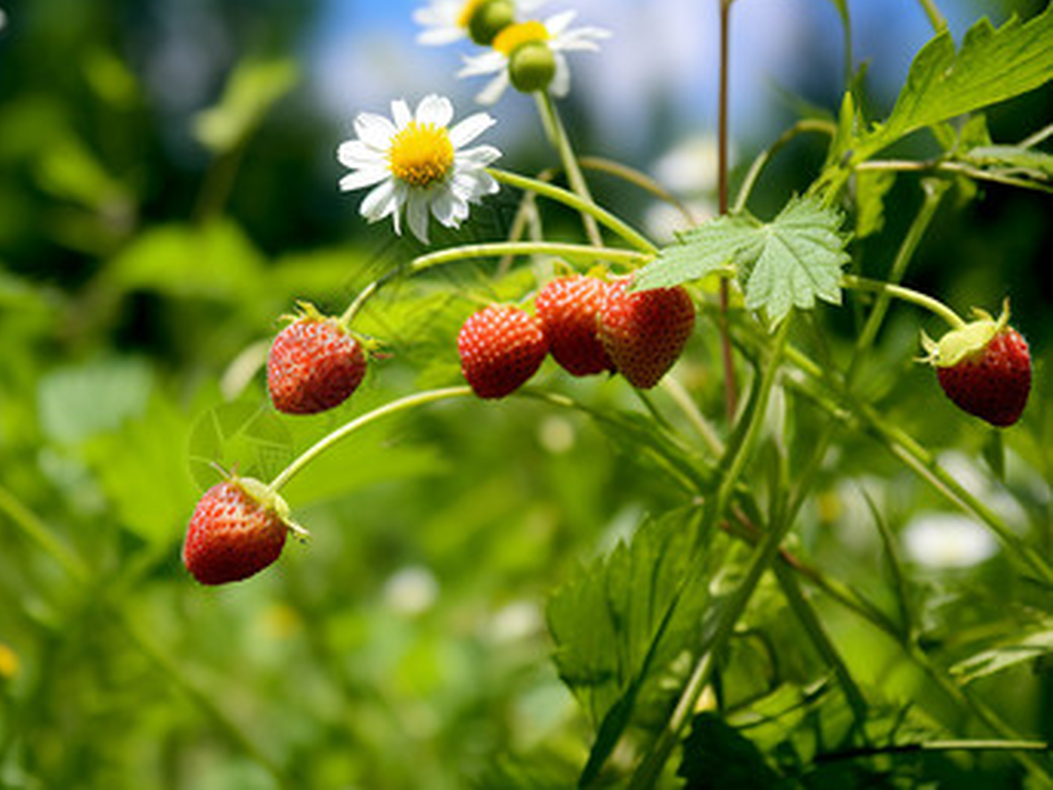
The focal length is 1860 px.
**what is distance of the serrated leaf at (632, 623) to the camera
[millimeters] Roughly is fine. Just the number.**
250

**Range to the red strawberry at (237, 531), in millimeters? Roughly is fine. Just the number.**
222

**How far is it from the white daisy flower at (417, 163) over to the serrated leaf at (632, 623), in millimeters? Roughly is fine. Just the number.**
69

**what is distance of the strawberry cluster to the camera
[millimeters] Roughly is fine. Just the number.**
234

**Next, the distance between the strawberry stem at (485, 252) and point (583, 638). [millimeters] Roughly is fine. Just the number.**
60

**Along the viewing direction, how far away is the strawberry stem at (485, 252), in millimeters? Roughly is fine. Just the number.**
226

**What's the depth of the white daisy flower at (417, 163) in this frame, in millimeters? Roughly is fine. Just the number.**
235

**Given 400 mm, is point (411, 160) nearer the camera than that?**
Yes.

